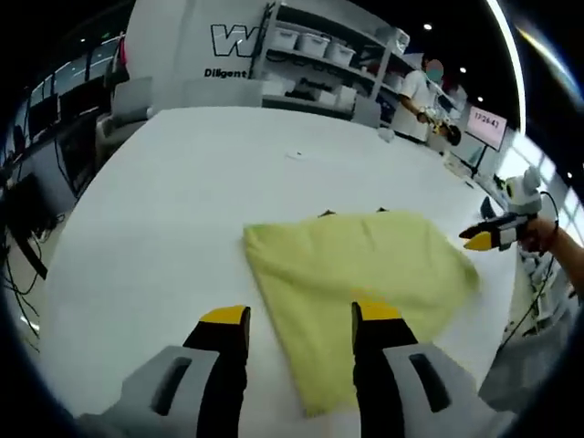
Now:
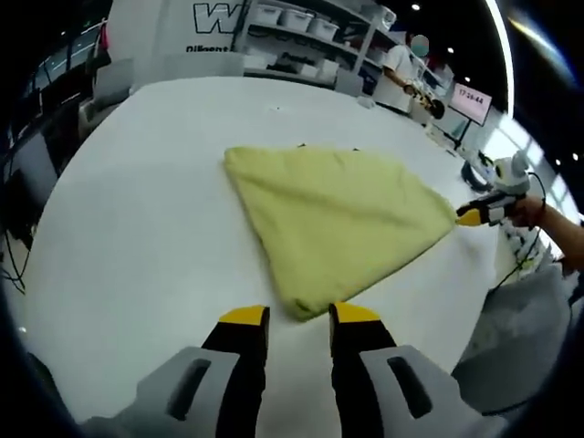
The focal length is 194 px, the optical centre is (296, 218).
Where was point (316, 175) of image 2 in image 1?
[342, 255]
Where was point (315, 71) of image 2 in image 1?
[333, 98]
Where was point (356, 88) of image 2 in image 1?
[374, 117]
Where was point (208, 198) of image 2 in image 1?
[227, 290]
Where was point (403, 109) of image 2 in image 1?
[421, 138]
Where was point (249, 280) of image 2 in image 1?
[273, 383]
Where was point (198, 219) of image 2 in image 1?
hidden
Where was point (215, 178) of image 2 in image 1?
[233, 262]
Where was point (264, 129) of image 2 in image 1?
[285, 186]
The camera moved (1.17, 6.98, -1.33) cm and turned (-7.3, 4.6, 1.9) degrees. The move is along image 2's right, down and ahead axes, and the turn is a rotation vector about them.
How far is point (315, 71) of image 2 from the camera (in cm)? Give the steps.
Match in image 1: (333, 98)
Lens distortion: too large to triangulate
Depth ≈ 190.3 cm
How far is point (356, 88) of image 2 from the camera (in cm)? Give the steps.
Match in image 1: (374, 117)
Lens distortion: too large to triangulate
Depth ≈ 201.5 cm
